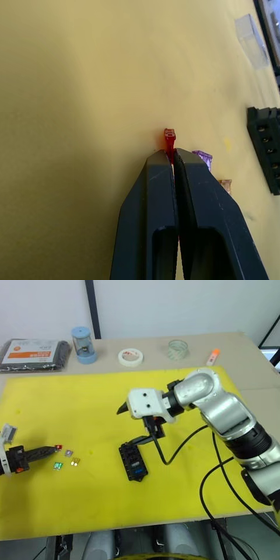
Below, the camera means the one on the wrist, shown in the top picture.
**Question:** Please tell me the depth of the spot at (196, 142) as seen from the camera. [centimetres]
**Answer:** 14.0 cm

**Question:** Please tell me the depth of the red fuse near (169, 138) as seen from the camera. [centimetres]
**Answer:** 10.7 cm

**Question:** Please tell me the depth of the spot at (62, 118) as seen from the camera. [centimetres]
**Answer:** 7.4 cm

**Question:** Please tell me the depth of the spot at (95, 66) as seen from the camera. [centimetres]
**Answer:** 9.1 cm

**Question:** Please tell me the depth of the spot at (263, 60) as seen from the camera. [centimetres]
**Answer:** 35.9 cm

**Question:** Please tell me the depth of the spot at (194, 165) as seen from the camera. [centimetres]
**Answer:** 8.2 cm

